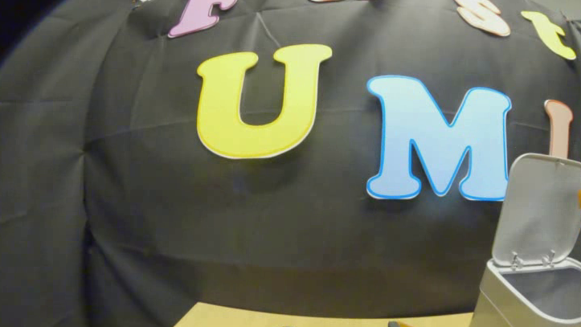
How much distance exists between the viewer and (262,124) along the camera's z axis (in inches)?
23.84

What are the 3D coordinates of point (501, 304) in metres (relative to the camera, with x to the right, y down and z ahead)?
(0.290, 0.208, 0.213)

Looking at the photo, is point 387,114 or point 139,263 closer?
point 387,114

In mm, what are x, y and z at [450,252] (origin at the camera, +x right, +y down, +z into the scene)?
(376, 226, 484)

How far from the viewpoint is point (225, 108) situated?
2.042 ft

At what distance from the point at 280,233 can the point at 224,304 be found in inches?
12.67

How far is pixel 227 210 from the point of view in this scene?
24.39 inches

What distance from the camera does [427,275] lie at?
49.6cm

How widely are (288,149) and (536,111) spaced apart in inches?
26.43

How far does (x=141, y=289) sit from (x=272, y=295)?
51.6 centimetres

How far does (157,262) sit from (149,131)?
1.470 ft

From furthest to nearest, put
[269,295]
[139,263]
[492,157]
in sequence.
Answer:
[139,263] > [269,295] > [492,157]

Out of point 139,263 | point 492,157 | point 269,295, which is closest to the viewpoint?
point 492,157

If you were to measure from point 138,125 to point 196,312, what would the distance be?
663mm

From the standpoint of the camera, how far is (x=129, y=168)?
0.707m

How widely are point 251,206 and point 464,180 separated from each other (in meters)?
0.504

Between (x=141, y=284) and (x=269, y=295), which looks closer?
(x=269, y=295)

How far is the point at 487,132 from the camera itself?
0.479 metres

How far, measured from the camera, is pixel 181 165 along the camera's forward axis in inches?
25.79

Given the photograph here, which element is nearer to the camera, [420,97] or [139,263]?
[420,97]

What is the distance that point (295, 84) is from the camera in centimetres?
59.0

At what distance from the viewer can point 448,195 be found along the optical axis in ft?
1.630

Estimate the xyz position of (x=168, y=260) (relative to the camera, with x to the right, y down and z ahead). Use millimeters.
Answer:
(-384, 303, 666)
